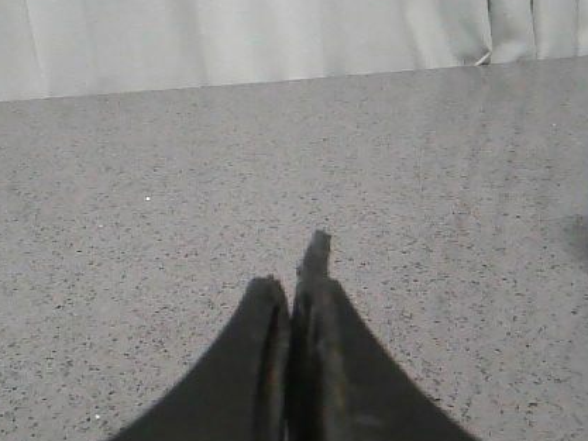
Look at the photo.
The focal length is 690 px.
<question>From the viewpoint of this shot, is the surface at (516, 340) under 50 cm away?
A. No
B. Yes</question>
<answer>B</answer>
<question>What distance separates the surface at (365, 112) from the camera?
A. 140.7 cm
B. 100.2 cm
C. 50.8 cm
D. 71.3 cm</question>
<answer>D</answer>
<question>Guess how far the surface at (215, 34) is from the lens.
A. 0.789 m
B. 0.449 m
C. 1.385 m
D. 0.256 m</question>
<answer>A</answer>
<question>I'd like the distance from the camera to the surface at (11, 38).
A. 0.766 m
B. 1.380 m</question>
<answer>A</answer>
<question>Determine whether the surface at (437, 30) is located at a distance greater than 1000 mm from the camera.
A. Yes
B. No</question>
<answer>B</answer>
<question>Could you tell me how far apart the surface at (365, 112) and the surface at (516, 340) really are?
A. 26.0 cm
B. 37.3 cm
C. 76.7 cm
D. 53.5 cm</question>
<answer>B</answer>
